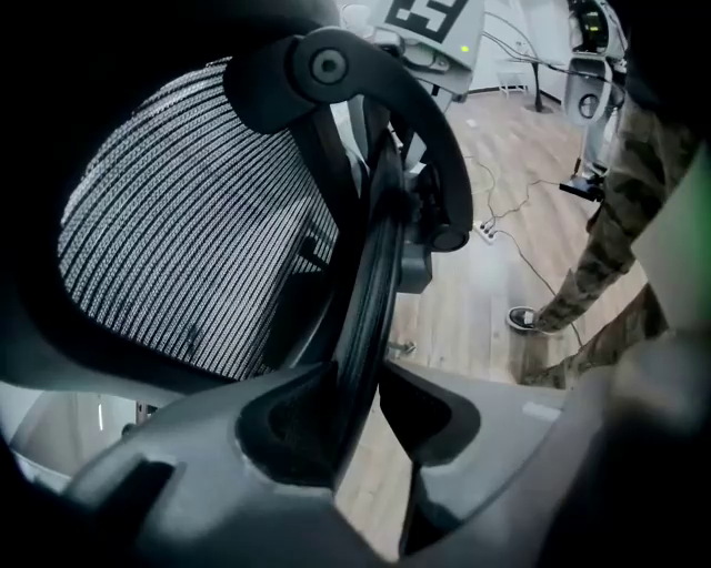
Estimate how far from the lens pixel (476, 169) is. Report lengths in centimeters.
106.3cm.
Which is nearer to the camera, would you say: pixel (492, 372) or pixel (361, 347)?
Pixel (361, 347).
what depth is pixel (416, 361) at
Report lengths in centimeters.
82.3cm.
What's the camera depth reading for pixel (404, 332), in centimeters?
91.8cm.
